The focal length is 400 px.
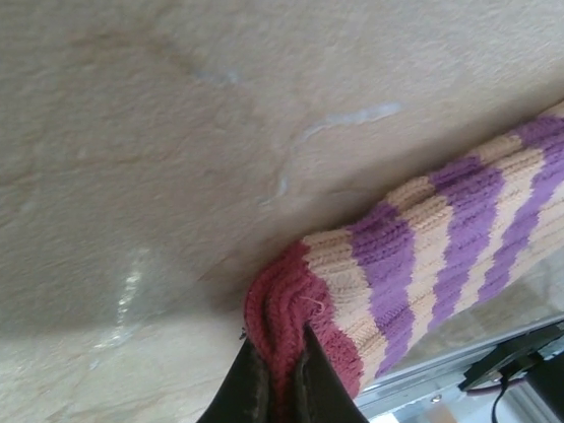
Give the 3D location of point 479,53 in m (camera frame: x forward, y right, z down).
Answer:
(0.067, 0.033, -0.027)

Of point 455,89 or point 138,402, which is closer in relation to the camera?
point 455,89

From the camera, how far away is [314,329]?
8.0 cm

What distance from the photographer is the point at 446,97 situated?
0.236ft

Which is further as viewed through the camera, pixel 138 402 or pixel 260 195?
pixel 138 402

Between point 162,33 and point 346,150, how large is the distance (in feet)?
0.125

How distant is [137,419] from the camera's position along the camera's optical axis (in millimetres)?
119

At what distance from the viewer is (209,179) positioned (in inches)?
2.43

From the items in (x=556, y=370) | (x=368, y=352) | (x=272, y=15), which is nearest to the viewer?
(x=272, y=15)

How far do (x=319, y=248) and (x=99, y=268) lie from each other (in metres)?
0.040

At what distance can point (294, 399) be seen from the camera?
67mm

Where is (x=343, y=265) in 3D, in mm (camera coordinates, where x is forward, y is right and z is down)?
(78, 12, 10)

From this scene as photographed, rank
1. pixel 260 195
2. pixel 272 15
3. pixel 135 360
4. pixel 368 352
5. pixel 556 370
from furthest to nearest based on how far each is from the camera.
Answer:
pixel 556 370, pixel 368 352, pixel 135 360, pixel 260 195, pixel 272 15

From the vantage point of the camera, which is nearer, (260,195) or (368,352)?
(260,195)

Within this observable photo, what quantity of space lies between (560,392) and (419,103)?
379 millimetres

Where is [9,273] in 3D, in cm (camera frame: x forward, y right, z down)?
(5.8, -4.1, 0.9)

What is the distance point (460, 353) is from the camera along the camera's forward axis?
0.847 ft

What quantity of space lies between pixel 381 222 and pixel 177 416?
100mm

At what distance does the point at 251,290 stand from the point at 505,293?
0.526 ft

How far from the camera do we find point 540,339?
31.9 centimetres

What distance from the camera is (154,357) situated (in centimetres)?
9.6

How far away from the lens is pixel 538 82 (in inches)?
3.18

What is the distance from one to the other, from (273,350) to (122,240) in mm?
33
